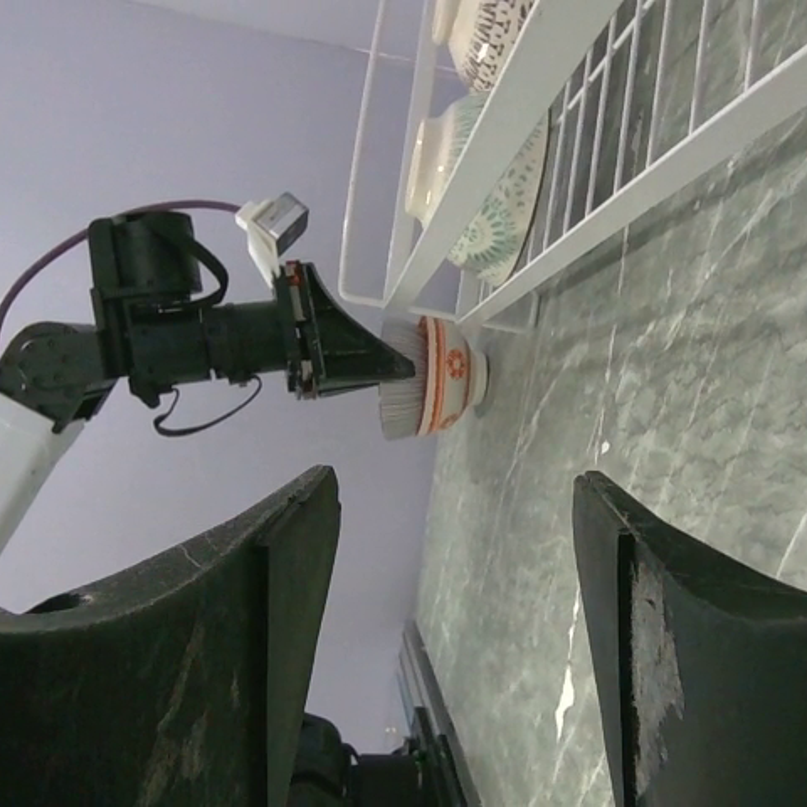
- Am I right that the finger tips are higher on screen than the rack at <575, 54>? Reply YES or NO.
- NO.
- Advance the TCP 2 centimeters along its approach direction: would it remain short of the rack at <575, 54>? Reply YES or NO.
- YES
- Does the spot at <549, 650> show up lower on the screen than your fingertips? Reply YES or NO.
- YES.
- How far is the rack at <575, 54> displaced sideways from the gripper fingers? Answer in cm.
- Something like 2.2 centimeters to the right.
